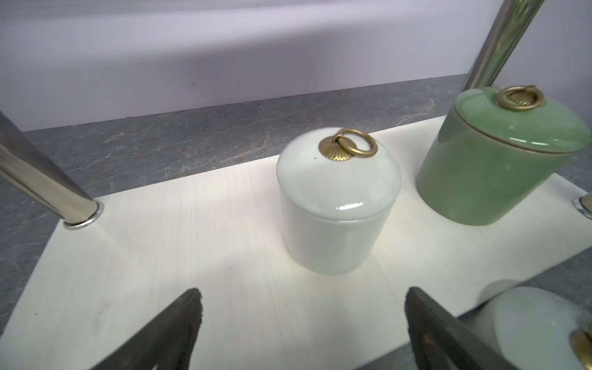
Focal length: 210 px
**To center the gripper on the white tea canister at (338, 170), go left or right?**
right

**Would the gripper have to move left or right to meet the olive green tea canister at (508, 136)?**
right

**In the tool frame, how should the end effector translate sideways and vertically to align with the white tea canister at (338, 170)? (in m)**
right by 0.022 m, then up by 0.042 m

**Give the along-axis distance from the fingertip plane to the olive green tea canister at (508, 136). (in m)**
roughly 0.070 m

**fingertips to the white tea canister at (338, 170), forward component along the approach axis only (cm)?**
roughly 4.3 cm

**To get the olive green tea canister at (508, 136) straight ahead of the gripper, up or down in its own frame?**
up

